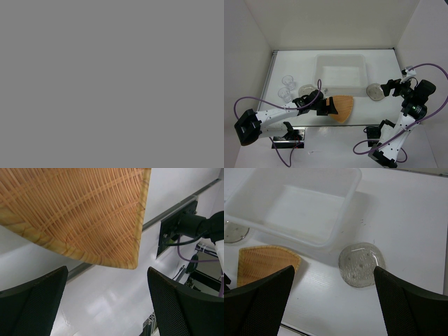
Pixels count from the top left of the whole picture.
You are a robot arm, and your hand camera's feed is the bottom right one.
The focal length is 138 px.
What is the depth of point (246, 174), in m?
0.67
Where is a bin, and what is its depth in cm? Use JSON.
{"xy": [311, 215], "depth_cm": 54.2}
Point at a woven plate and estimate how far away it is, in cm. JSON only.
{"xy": [266, 264], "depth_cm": 47.6}
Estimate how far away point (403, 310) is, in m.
0.08
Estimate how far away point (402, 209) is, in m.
0.52
